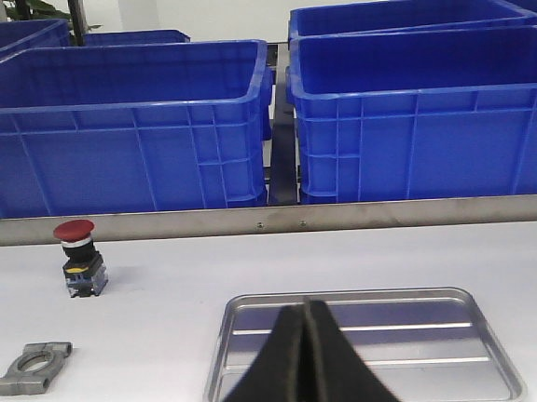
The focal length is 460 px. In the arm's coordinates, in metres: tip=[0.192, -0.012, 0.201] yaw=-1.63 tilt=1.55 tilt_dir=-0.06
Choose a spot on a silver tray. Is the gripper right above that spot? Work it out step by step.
Silver tray: at (447, 341)
Going straight down, the gripper lands: below the image
Offset right in the image ≈ 0.117 m
Offset up in the image ≈ 0.233 m
Image right, in the arm's axes = (cos(yaw), sin(yaw)) = (cos(-1.63), sin(-1.63)) = (-0.059, -0.998)
Image up, in the arm's axes = (-sin(yaw), cos(yaw)) = (0.998, -0.059)
Move = offset right · image right + offset up · image up = 0.117 · (-0.059, -0.998) + 0.233 · (0.998, -0.059) = (0.226, -0.131) m
New position = tip + move = (0.192, -0.012) + (0.226, -0.131) = (0.418, -0.143) m
Length of the move = √(0.226² + (-0.131)²) = 0.261 m
Lined up (within 0.02 m)? 0.261 ≥ 0.02, so no
